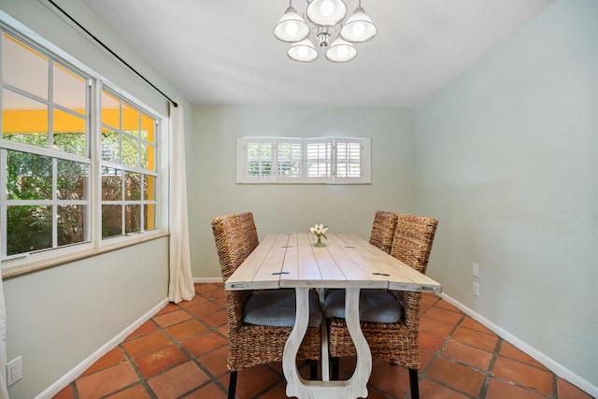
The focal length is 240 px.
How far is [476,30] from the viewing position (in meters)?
1.85

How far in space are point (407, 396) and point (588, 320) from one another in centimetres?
118

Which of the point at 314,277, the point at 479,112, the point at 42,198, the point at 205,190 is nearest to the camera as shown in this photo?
the point at 314,277

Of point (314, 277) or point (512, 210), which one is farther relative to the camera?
point (512, 210)

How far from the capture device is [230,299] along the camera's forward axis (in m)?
1.25

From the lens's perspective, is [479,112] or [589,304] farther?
[479,112]

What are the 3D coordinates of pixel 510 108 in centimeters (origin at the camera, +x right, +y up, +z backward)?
(170, 73, -197)

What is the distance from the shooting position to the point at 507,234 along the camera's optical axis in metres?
1.99

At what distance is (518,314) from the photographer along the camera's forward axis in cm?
188

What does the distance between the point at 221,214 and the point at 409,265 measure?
2.45m

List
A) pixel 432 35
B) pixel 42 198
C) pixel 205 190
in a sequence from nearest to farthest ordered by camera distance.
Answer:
pixel 42 198 < pixel 432 35 < pixel 205 190

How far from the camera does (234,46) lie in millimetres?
2008

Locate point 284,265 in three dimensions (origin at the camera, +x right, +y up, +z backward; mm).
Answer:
(-81, -372, -1374)

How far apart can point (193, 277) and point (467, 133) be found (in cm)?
360

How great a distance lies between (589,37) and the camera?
57.4 inches

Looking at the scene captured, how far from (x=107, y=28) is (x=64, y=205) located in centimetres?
131

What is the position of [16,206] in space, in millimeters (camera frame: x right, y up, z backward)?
(-1524, -35, -1321)

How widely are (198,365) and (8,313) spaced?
1.03 metres

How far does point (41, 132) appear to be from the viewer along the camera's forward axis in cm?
145

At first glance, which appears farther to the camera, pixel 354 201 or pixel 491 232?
pixel 354 201

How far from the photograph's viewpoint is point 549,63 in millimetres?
1669

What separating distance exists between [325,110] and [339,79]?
30.5 inches

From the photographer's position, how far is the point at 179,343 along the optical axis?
1.90 meters
